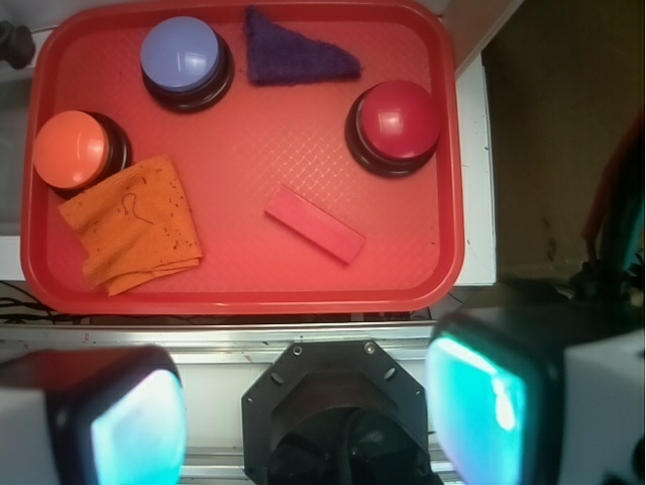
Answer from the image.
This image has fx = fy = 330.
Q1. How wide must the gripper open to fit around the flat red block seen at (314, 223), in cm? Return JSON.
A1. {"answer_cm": 2.8}

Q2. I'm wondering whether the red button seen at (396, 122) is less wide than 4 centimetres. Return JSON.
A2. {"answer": false}

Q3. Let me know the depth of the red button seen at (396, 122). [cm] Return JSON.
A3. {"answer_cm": 27.3}

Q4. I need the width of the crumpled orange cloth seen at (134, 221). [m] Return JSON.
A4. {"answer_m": 0.097}

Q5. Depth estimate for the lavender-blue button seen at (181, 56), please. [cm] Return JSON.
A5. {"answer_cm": 26.8}

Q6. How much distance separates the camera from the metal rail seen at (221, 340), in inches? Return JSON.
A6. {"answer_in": 10.8}

